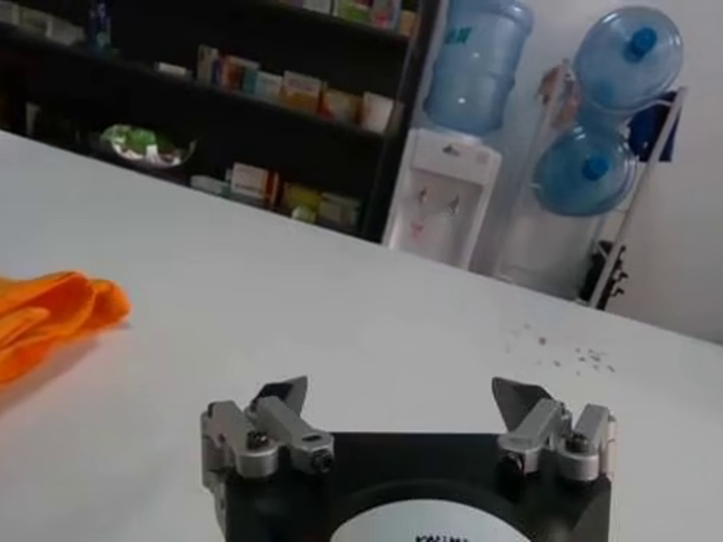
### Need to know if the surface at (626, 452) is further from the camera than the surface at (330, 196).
no

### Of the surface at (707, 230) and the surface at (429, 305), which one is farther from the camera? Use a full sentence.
Between the surface at (429, 305) and the surface at (707, 230), the one lying at greater depth is the surface at (707, 230).

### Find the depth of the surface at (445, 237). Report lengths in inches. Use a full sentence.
In camera coordinates, the surface at (445, 237) has a depth of 63.6 inches.

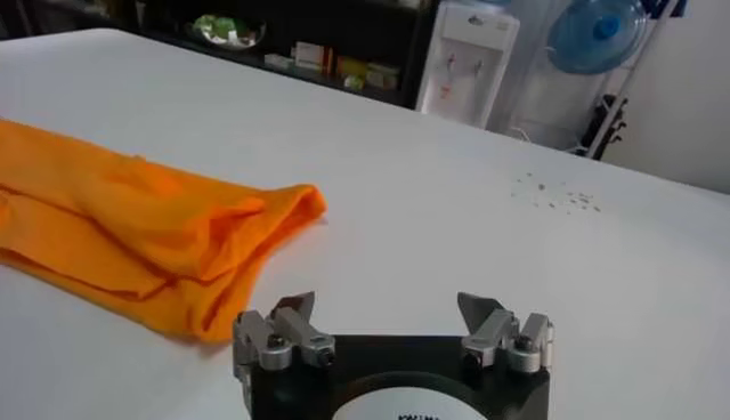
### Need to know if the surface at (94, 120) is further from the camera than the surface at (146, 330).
yes

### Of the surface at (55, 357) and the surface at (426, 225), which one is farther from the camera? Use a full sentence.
Between the surface at (426, 225) and the surface at (55, 357), the one lying at greater depth is the surface at (426, 225).

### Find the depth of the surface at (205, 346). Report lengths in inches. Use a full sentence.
In camera coordinates, the surface at (205, 346) has a depth of 9.4 inches.

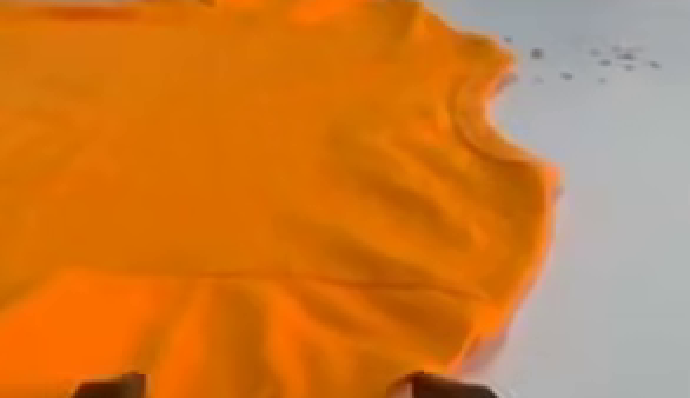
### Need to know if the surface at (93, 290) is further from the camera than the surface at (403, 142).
no

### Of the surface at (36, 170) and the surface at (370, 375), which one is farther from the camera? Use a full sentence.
Between the surface at (370, 375) and the surface at (36, 170), the one lying at greater depth is the surface at (36, 170).

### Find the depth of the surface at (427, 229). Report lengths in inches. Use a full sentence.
In camera coordinates, the surface at (427, 229) has a depth of 12.6 inches.

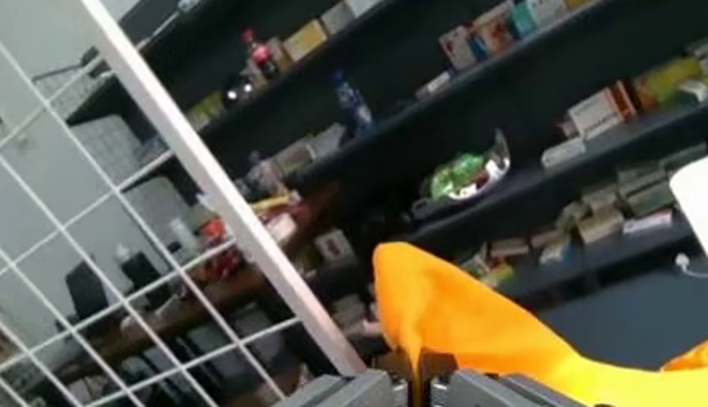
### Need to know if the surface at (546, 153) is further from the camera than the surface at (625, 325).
yes

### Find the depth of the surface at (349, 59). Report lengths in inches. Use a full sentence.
In camera coordinates, the surface at (349, 59) has a depth of 75.3 inches.

